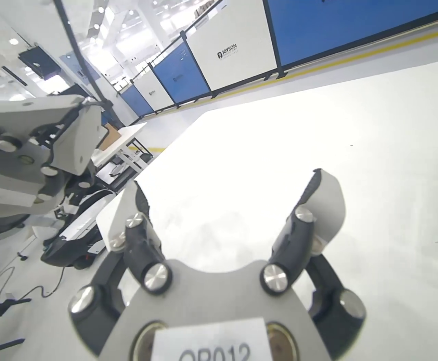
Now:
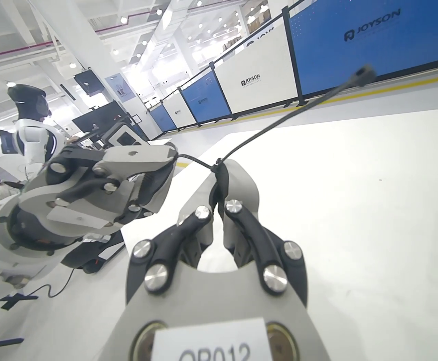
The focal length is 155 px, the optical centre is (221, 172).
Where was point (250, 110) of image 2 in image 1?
[230, 85]
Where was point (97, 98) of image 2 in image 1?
[54, 82]
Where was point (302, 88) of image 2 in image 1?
[281, 57]
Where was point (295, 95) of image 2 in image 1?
[275, 66]
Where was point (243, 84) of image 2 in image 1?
[219, 56]
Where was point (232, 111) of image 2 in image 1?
[211, 88]
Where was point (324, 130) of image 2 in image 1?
[302, 98]
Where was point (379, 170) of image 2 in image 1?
[355, 134]
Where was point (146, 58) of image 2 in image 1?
[107, 30]
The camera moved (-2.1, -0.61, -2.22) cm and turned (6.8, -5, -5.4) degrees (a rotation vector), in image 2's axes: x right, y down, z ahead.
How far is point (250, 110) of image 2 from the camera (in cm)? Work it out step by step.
Same point in image 1: (230, 85)
Lens distortion: small
Without the rotation = (230, 85) rotated by (-6.8, 5, 5.4) degrees = (250, 109)
Disparity in y = 109 - 110 = -1 px, too small to triangulate
Estimated depth: about 277.8 cm
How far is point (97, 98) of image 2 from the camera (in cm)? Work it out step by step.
Same point in image 1: (54, 82)
Lens distortion: too large to triangulate
Estimated depth: about 468.7 cm
